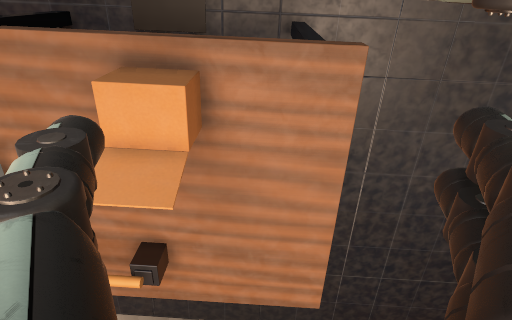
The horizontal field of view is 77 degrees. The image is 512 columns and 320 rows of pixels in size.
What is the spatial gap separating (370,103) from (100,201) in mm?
1190

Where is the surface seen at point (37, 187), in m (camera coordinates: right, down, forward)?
(-0.058, 0.007, 0.086)

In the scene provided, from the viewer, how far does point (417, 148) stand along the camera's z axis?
1436 millimetres

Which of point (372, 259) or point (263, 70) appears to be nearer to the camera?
point (263, 70)

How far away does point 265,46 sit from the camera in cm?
50.6

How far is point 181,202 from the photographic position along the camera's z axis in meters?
0.65

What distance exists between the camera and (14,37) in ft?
1.70

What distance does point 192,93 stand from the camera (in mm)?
484

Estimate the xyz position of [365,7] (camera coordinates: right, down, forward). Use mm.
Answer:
(402, -561, 1190)

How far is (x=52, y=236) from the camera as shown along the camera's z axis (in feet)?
0.24

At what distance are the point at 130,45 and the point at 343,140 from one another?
1.273 ft

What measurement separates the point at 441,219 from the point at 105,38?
5.462 ft

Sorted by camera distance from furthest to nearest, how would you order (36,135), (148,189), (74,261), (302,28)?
(302,28), (148,189), (36,135), (74,261)

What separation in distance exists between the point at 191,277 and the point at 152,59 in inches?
19.16

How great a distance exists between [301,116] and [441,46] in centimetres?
99.8

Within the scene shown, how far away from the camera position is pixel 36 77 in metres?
0.55

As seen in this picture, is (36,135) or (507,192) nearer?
(507,192)

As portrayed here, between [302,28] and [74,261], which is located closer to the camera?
[74,261]

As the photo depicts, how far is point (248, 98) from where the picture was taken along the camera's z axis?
54.5cm

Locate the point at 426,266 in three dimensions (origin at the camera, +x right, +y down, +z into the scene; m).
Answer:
(0.921, 0.575, 1.749)

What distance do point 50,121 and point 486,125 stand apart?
2.134 ft

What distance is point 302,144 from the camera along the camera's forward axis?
57.9 centimetres

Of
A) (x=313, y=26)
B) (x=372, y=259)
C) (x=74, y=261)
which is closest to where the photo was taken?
(x=74, y=261)
